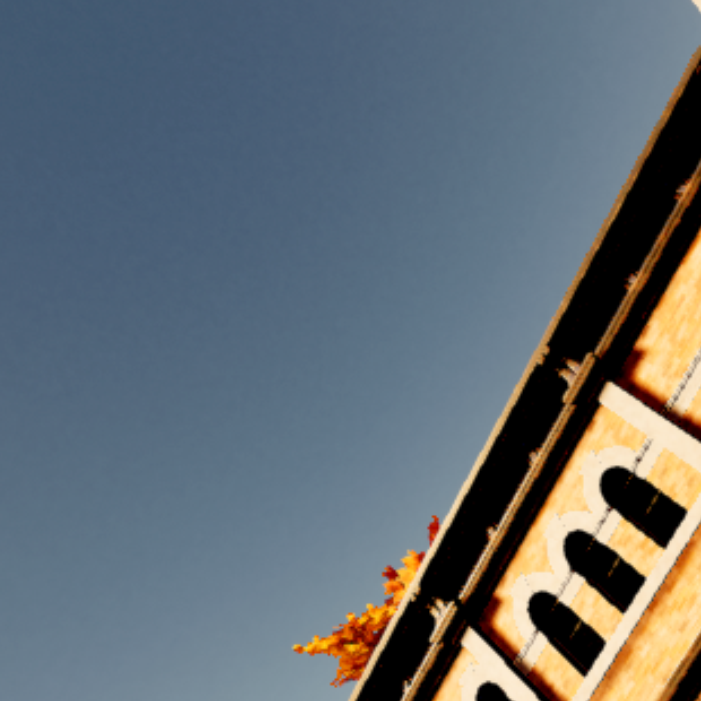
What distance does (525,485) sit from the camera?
365 inches

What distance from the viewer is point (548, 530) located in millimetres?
9131

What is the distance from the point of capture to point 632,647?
8150 mm

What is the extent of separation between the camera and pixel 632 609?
811 cm

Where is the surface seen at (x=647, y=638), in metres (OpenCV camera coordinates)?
(3.55, 3.42, 8.01)

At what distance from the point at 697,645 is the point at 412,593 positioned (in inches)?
160

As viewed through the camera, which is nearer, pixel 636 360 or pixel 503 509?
pixel 636 360

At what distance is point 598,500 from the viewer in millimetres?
8662

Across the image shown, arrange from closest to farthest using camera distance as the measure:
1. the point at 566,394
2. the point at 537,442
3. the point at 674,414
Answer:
the point at 674,414
the point at 566,394
the point at 537,442

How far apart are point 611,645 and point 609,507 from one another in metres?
1.63

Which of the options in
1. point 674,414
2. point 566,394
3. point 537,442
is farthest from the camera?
point 537,442

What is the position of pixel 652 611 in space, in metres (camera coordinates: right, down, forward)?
(3.61, 3.10, 8.01)

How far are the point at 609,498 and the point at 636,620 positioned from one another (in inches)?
58.1

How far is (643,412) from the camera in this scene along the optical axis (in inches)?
323

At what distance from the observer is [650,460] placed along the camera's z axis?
26.9ft

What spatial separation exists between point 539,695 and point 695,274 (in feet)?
18.5

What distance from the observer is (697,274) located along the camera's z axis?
8.01 meters

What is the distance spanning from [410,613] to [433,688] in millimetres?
1061

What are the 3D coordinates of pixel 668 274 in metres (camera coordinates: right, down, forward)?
(3.92, -0.92, 8.25)

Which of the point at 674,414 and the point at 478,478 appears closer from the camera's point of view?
the point at 674,414

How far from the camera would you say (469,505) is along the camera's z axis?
32.6 feet

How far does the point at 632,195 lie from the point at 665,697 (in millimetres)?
5909

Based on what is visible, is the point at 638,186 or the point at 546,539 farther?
the point at 546,539
